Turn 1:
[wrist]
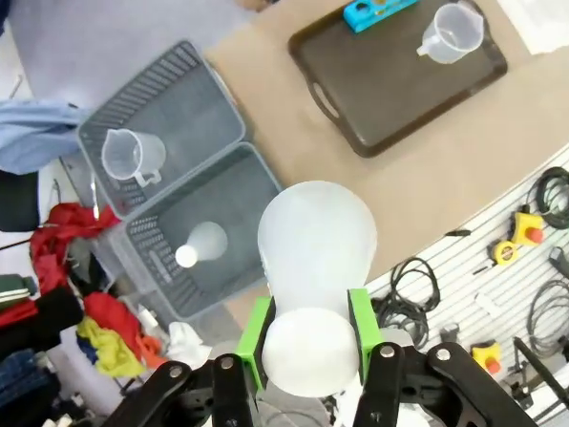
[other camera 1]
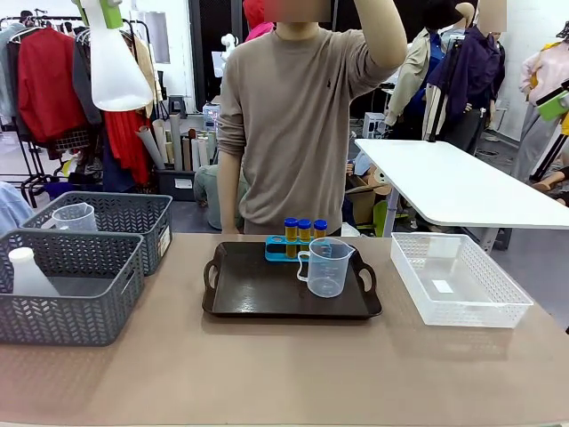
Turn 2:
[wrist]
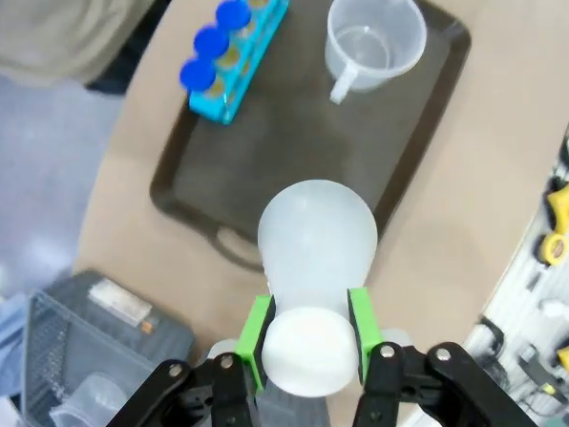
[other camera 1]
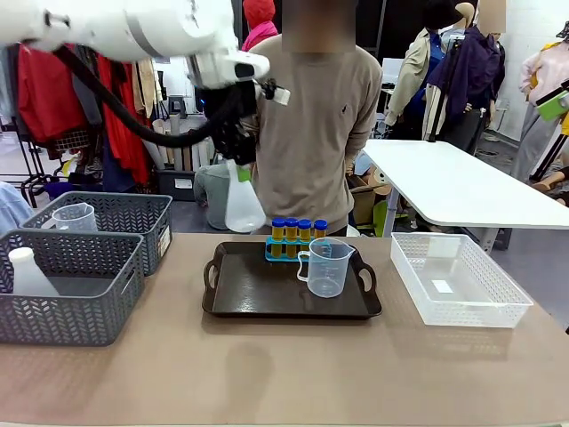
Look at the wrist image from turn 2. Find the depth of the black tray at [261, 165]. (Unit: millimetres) 430
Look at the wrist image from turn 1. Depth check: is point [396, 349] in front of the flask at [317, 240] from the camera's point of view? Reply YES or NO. YES
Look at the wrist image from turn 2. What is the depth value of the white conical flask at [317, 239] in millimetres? 185
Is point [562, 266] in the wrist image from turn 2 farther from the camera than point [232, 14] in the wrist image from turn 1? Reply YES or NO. NO
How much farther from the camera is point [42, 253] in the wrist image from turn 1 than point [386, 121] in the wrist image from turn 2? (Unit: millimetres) 1126
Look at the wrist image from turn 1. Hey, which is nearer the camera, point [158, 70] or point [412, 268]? point [158, 70]
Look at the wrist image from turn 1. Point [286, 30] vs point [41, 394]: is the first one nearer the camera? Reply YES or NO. YES
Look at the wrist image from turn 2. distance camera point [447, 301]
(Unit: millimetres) 454
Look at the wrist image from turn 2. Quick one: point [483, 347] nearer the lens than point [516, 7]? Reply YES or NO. NO
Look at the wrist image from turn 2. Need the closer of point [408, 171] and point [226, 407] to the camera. point [226, 407]
